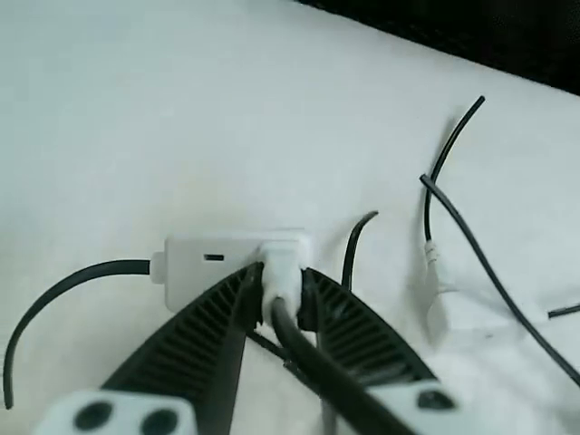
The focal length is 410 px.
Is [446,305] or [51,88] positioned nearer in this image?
[446,305]

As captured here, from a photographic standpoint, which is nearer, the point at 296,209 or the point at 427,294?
the point at 427,294

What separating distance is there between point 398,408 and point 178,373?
4.3cm

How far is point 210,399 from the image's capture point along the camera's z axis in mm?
80

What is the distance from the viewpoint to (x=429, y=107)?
0.316 m

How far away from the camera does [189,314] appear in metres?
0.104

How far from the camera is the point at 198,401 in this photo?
78 mm

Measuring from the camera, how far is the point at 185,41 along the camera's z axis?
38.1cm

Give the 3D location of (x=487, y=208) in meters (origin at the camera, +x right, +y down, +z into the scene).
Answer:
(0.130, -0.002, 0.266)

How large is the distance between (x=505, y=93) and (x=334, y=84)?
0.130 m

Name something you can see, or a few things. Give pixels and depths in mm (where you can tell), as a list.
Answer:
- white plug [282,255]
- white outlet socket [204,258]: 153 mm

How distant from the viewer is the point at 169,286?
0.155m

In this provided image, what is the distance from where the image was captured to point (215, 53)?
0.368 metres

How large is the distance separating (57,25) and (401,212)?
15.00 inches

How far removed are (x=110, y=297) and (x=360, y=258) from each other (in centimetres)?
15.5

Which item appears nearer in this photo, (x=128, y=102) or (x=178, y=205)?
(x=178, y=205)

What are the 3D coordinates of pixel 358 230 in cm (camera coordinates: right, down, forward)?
(4.6, 1.2, 26.0)

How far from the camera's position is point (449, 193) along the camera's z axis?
274mm
